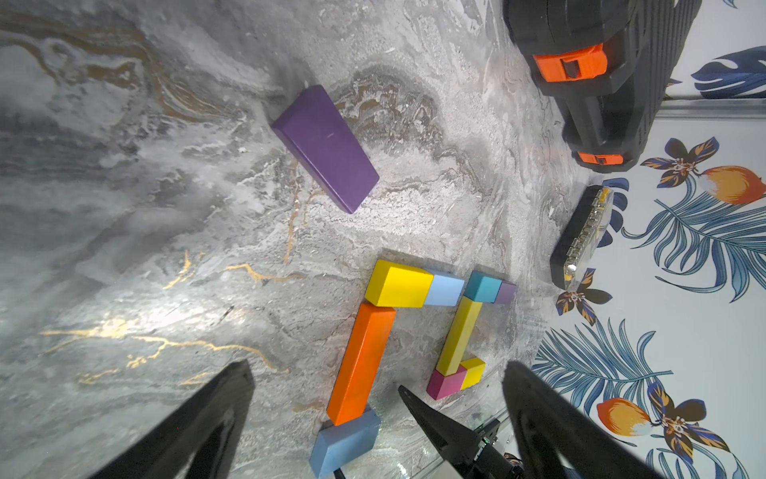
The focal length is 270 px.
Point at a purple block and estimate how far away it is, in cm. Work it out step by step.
Position in the image: (312, 130)
Opposite edges: (293, 103), (369, 192)
Size in the image = sqrt((369 - 293)^2 + (192 - 103)^2) = 117 px
Physical size: about 6.0 cm
Distance from the camera = focal length * physical size / size in the image = 270 * 6.0 / 117 = 13.8 cm
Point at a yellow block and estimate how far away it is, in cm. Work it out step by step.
Position in the image: (400, 285)
Opposite edges: (394, 307), (404, 265)
Size in the image = sqrt((404 - 394)^2 + (307 - 265)^2) = 43 px
Physical size: about 3.2 cm
Distance from the camera = focal length * physical size / size in the image = 270 * 3.2 / 43 = 20.1 cm
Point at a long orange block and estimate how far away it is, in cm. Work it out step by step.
Position in the image: (373, 325)
Opposite edges: (341, 424), (379, 307)
Size in the image = sqrt((379 - 341)^2 + (424 - 307)^2) = 123 px
Physical size: about 9.5 cm
Distance from the camera = focal length * physical size / size in the image = 270 * 9.5 / 123 = 20.9 cm
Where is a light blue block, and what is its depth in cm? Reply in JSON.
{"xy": [344, 441], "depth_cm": 22.1}
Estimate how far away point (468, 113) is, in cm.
22.9
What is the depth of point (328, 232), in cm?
16.9
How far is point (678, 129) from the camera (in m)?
0.624
